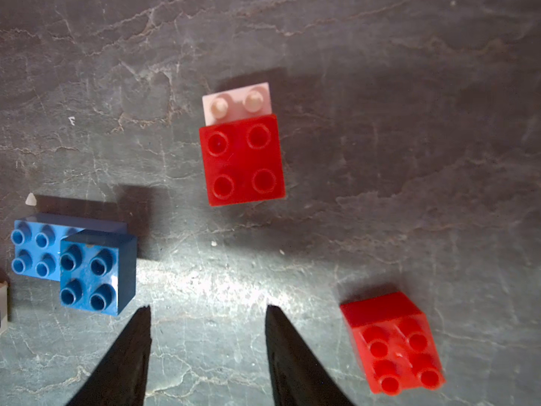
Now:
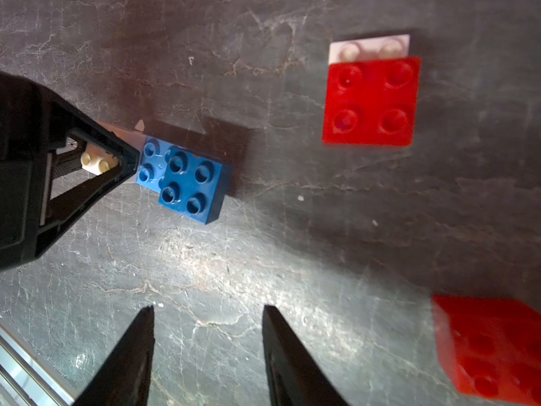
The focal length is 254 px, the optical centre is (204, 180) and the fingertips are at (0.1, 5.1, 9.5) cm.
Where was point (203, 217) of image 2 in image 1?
[113, 308]
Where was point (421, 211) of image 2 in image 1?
[315, 233]
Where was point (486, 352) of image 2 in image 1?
[382, 354]
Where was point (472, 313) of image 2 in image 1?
[368, 314]
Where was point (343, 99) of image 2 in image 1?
[217, 165]
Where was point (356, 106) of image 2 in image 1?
[229, 171]
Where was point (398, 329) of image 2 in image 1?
[321, 343]
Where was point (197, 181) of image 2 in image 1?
[96, 274]
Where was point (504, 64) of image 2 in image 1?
[349, 93]
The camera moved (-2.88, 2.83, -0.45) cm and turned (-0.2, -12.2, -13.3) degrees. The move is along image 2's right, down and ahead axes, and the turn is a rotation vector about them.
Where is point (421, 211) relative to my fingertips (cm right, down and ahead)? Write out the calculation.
In image 1: (315, 233)
Lens distortion: small
Corrected for the turn = (315, 233) rotated by (0.2, 12.2, 13.3) degrees = (369, 272)
Disparity in y = 272 - 211 = 61 px
Pixels from centre = 272 - 180 = 92 px
Depth = (focal length * move down - pixels from centre * move ahead) / disparity = (254 * 2.83 - 92 * (-0.45)) / 61 = (718.82 - (-41.4)) / 61 = 760.22 / 61 = 12.5 cm
Right of the camera = (x - centre x) * depth / focal length = (421 - 204) * 12.5 / 254 = 10.7 cm
Down from the camera = (y - centre y) * depth / focal length = (211 - 180) * 12.5 / 254 = 1.5 cm
Offset = (right, down, depth) - fingertips = (10.7, 1.5, 12.5) - (0.1, 5.1, 9.5) = (10.6, -3.6, 3.0) cm
Would closing now pinch that exact spot? no
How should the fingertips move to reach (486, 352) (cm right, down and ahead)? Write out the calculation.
In image 1: (382, 354)
Lens distortion: small
Corrected for the turn = (382, 354) rotated by (0.2, 12.2, 13.3) degrees = (419, 433)
Disparity in y = 433 - 352 = 81 px
Pixels from centre = 433 - 180 = 253 px
Depth = (focal length * move down - pixels from centre * move ahead) / disparity = (254 * 2.83 - 253 * (-0.45)) / 81 = (718.82 - (-113.85)) / 81 = 832.67 / 81 = 10.3 cm
Right of the camera ≈ 11.5 cm
Down from the camera ≈ 6.6 cm
Offset = (right, down, depth) - fingertips = (11.5, 6.6, 10.3) - (0.1, 5.1, 9.5) = (11.4, 1.5, 0.8) cm
Would closing now pinch that exact spot? no
